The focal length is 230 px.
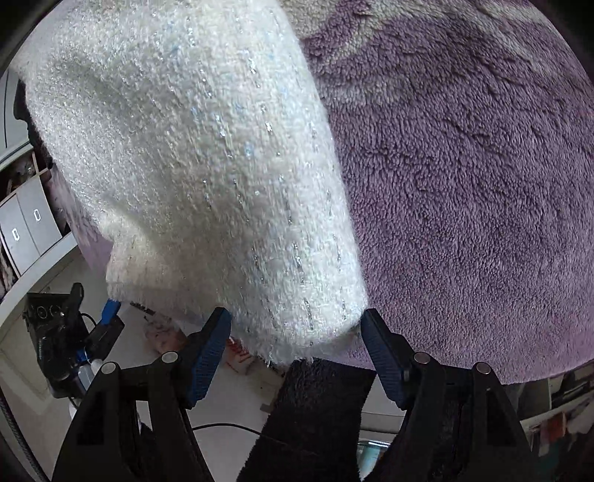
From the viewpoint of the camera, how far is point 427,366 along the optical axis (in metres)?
0.063

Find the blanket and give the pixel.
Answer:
(464,185)

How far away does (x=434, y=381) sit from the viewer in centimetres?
5.6

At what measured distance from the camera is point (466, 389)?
5.1cm

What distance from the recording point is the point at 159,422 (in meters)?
0.042

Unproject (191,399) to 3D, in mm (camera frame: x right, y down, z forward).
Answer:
(-33, 48, 59)

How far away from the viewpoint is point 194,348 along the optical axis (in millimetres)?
79

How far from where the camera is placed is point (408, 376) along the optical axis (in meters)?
0.065

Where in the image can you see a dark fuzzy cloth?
(315,414)

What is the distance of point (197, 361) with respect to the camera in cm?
7.2

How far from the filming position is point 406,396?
6.0cm

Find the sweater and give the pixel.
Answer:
[208,167]
